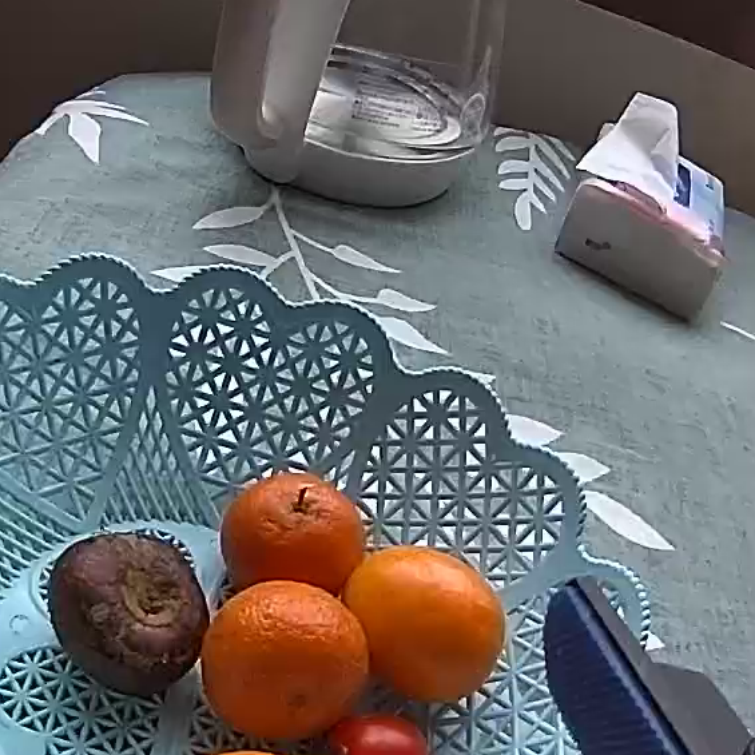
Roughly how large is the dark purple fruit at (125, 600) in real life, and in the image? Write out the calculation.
Real span ≈ 4.1 cm
Edges: (99, 535), (162, 694)
Apparent span = √((162 − 99)² + (694 − 535)²) = 171 px
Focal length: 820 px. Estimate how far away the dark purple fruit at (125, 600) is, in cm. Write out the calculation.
Distance = focal length × real span / apparent span = 820 × 4.1 / 171 = 19.7 cm
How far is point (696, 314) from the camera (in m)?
0.408
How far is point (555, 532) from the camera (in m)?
0.218
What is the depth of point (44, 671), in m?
0.192
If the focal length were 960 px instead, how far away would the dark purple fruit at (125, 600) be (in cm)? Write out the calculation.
Distance = focal length × real span / apparent span = 960 × 4.1 / 171 = 23.0 cm
